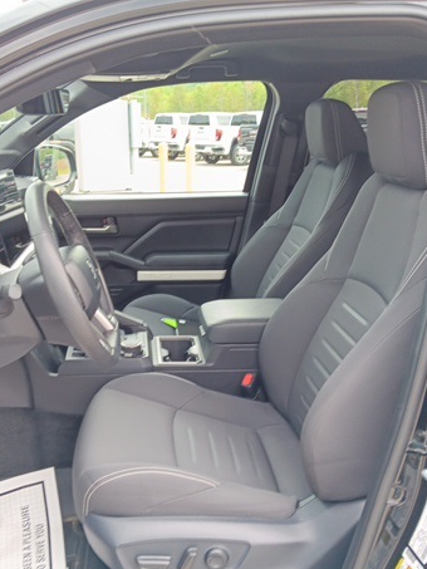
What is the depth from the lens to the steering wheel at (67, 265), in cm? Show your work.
Opposite edges: (38, 180), (103, 363)
Actual size parallel to the image plane ~ 37.5 cm
Size in the image = sqrt((103 - 38)**2 + (363 - 180)**2) = 194 px
Focal length ~ 600 px
Distance from the camera = focal length * actual size / size in the image = 600 * 37.5 / 194 = 116.0 cm
